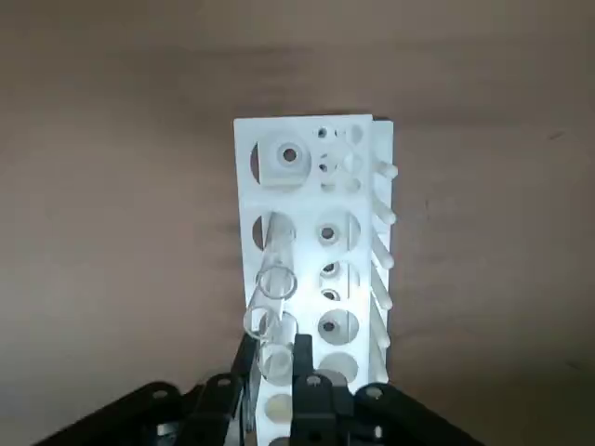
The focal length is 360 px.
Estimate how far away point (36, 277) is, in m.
0.299
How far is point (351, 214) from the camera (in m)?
0.211
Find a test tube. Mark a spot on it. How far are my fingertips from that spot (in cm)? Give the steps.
Where the fingertips would meet: at (279, 350), depth ≈ 15.6 cm
Test tube: at (275, 278), depth ≈ 18.9 cm
Forward = object depth − fingertip depth = 18.9 − 15.6 = 3.3 cm
Right of the fingertips ≈ -0.4 cm
Down from the fingertips ≈ -2.6 cm
Straight-line distance = √(forward² + right² + down²) = √(3.3² + (-0.4)² + (-2.6)²) = 4.2 cm
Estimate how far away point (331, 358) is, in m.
0.211
